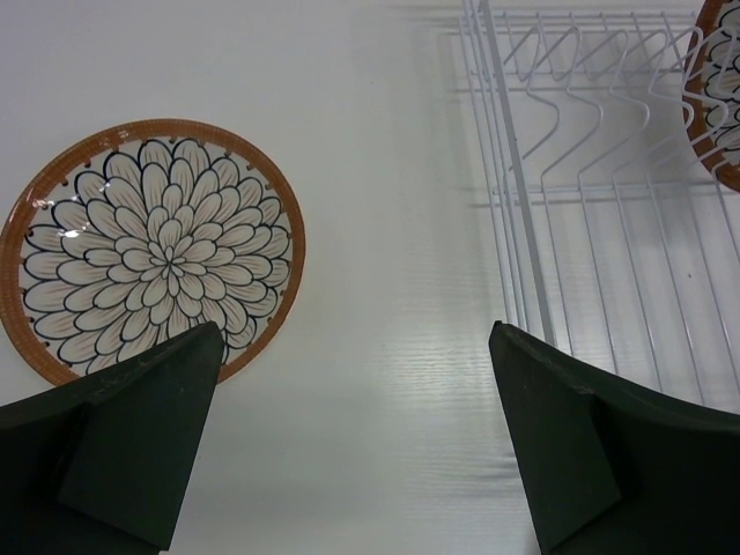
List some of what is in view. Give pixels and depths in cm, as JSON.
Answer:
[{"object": "rack", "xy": [578, 174], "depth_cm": 38.2}]

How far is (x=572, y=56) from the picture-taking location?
0.419 metres

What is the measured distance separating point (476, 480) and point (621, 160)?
0.965ft

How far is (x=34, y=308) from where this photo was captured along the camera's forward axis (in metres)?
0.299

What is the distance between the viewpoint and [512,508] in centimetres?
30.9

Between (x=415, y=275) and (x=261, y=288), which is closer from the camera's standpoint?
(x=261, y=288)

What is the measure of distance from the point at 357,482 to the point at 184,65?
1.195 feet

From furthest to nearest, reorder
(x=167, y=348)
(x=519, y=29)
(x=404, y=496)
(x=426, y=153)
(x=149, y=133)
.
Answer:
1. (x=519, y=29)
2. (x=426, y=153)
3. (x=149, y=133)
4. (x=404, y=496)
5. (x=167, y=348)

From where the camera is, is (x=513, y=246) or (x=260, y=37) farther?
(x=260, y=37)

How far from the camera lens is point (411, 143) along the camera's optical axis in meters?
0.380

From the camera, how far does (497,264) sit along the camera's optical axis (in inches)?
14.06

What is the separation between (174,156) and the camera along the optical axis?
339 mm

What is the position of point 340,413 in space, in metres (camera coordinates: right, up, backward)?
(-0.024, -0.095, -0.318)

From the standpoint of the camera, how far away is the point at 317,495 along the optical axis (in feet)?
0.992

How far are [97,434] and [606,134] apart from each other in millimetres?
435

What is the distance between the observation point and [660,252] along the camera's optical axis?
371 mm

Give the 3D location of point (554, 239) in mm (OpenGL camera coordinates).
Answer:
(146, 31, -366)

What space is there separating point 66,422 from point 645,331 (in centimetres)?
38.2
